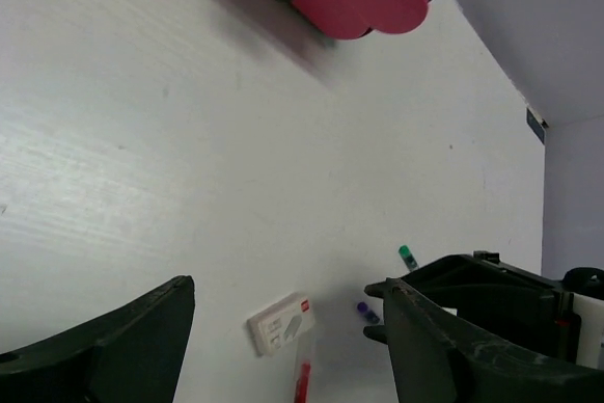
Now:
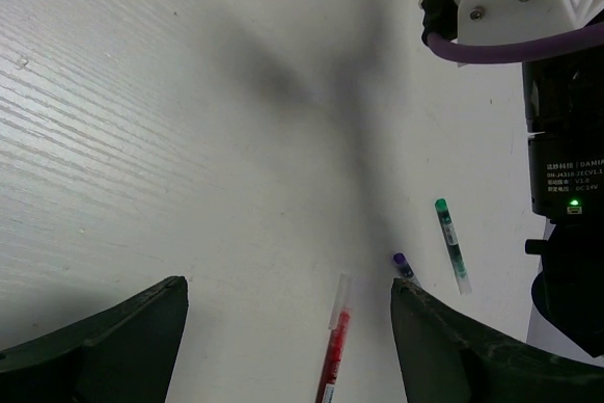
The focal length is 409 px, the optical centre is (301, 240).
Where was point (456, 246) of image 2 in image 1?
hidden
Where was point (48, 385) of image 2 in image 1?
on the gripper
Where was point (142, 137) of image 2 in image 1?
[100, 244]
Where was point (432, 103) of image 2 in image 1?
[381, 162]
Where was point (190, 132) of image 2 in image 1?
[141, 233]
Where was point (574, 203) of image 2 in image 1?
moved
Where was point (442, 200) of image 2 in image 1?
[405, 247]
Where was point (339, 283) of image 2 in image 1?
[300, 337]
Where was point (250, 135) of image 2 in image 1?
[196, 225]
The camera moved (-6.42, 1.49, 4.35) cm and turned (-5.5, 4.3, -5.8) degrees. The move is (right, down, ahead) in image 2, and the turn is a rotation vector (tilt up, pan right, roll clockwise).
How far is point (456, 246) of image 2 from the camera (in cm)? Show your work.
In image 1: hidden, so can't triangulate
Depth by eye ~ 45.3 cm
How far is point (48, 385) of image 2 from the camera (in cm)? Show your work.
In image 1: it moves with the camera, so can't triangulate
Depth by eye ~ 7.0 cm
